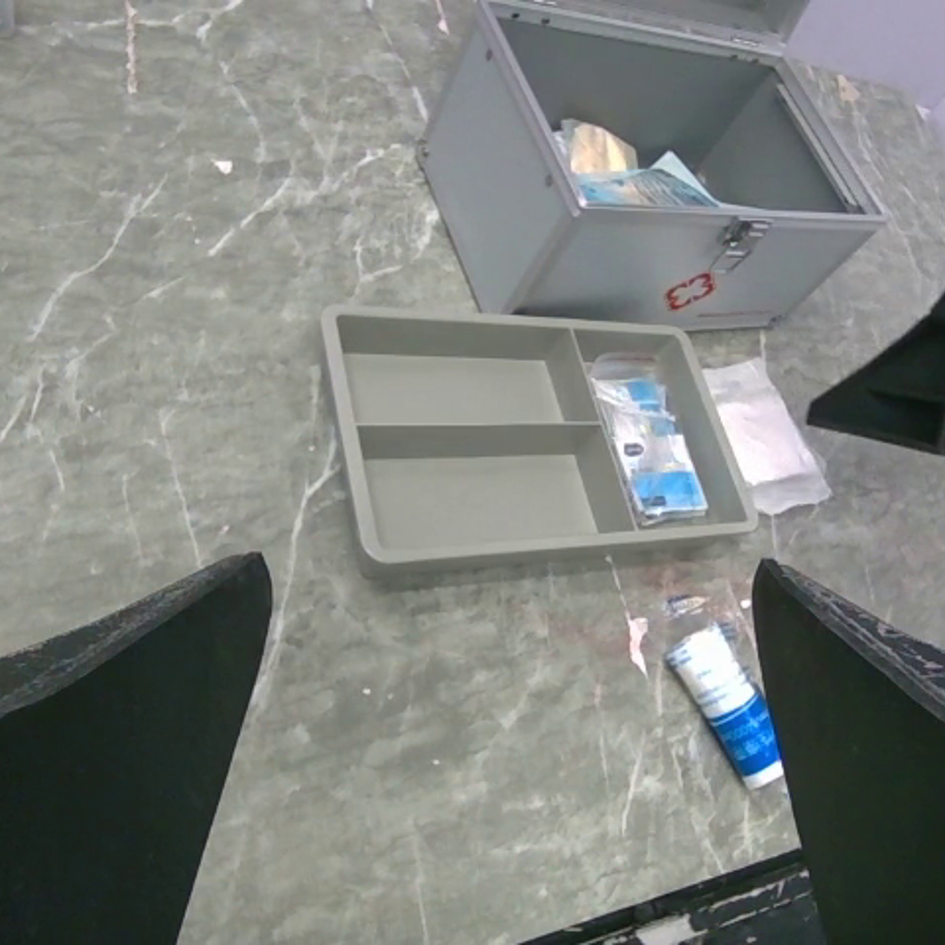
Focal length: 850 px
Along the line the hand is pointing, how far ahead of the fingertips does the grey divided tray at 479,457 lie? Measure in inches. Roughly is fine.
9in.

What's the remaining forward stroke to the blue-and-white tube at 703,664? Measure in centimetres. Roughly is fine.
12cm.

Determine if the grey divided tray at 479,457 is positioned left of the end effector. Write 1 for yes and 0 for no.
1

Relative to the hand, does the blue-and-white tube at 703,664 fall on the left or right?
Right.

